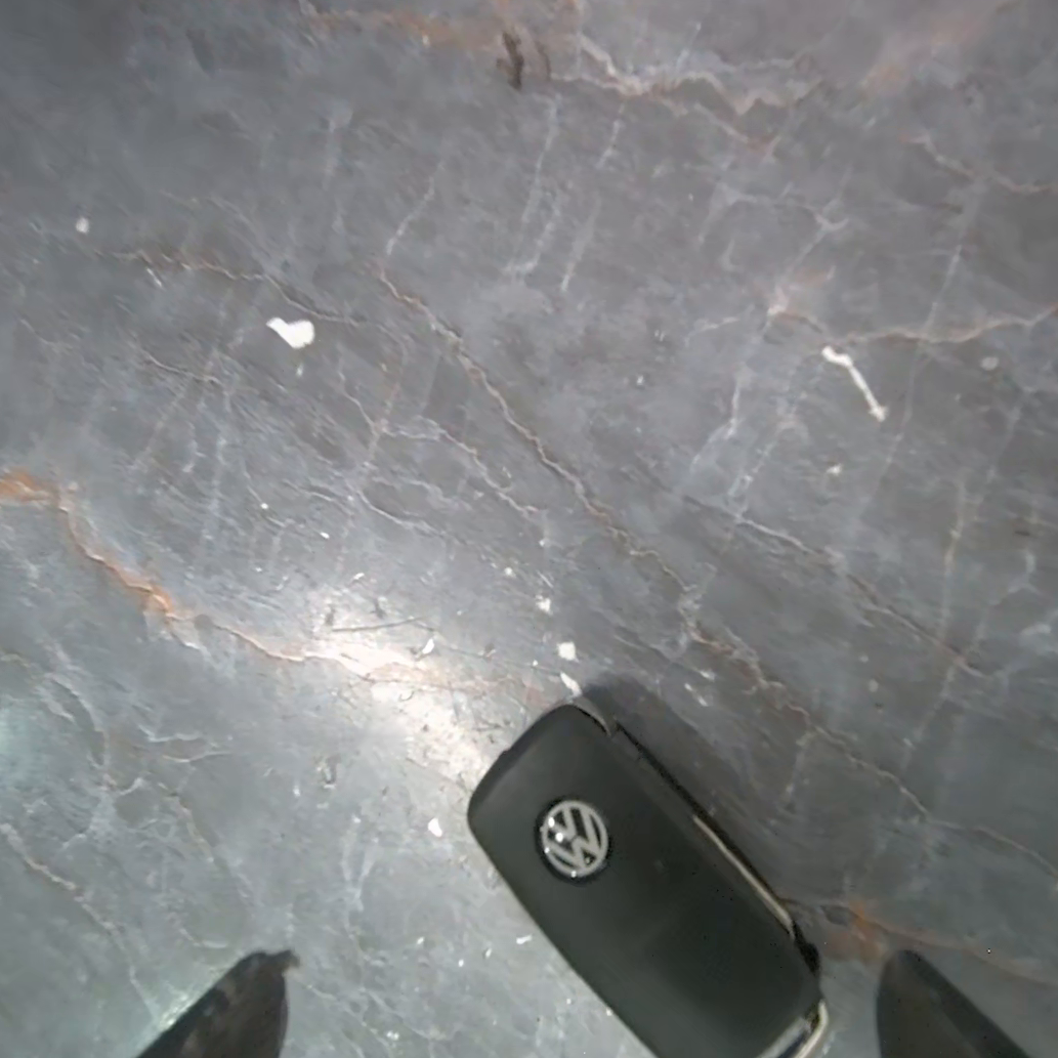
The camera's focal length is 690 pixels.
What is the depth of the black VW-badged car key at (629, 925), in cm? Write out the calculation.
Physical size ≈ 3.3 cm
Edges: (578, 972), (723, 843)
Size in the image = √((723 − 578)² + (972 − 843)²) = 194 px
Distance from the camera = focal length × physical size / size in the image = 690 × 3.3 / 194 = 11.7 cm
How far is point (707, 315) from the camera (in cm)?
12.8
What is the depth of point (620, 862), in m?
0.115
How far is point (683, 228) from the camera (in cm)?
12.9
